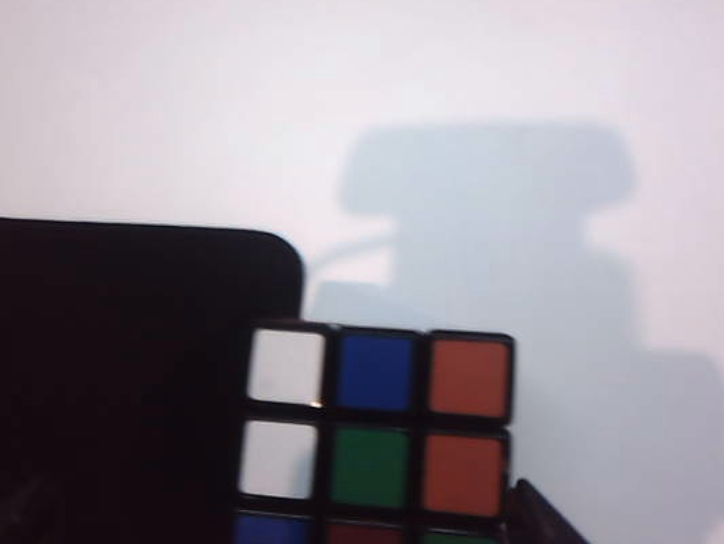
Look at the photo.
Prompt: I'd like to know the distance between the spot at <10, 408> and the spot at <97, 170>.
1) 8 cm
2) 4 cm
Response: 1)

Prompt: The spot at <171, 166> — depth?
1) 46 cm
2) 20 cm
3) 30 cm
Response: 2)

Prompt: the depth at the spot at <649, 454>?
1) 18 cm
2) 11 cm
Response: 1)

